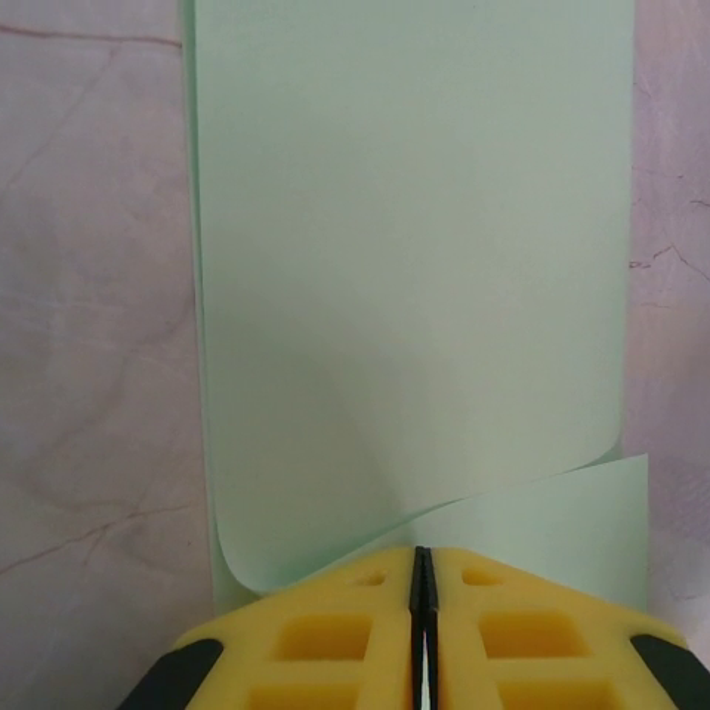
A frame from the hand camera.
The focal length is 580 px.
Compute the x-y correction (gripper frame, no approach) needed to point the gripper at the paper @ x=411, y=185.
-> Left 2 mm, up 57 mm.
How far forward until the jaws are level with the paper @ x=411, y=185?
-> 24 mm.
